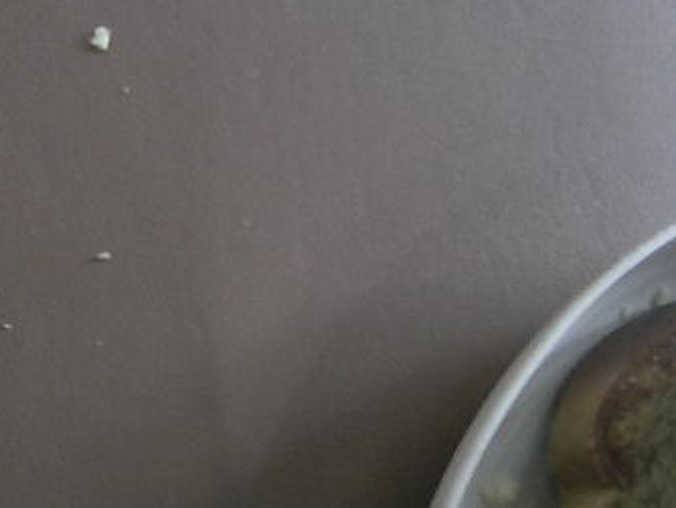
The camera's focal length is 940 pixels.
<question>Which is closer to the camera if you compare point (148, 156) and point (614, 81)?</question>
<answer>point (148, 156)</answer>
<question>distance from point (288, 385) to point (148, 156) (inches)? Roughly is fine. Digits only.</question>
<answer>2</answer>
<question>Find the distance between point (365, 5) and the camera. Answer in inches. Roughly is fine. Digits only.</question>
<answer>7</answer>
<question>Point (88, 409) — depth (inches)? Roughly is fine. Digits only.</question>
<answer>6</answer>
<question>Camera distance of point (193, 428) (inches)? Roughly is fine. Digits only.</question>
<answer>7</answer>
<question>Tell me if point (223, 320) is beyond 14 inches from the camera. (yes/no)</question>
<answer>no</answer>
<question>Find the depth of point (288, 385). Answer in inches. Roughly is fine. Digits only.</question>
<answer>7</answer>
